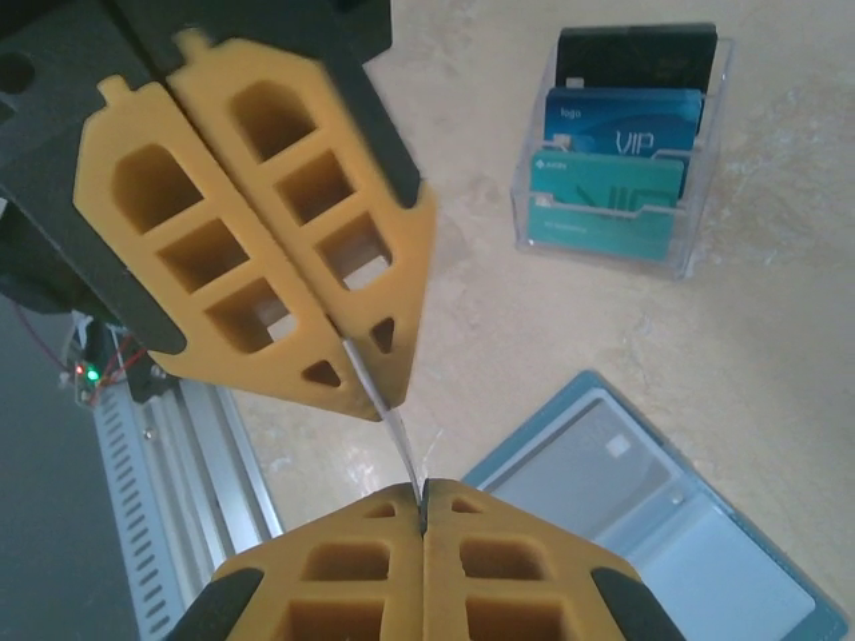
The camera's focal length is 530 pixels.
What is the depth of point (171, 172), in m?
0.080
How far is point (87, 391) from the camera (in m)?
0.451
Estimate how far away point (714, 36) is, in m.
0.280
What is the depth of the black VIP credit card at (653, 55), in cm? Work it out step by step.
Actual size ≈ 8.7 cm
Opposite edges: (557, 51), (713, 58)
Size in pixels = √((713 - 557)² + (58 - 51)²) = 156 px
Depth = focal length · actual size / size in pixels = 530 · 8.7 / 156 = 29.6 cm
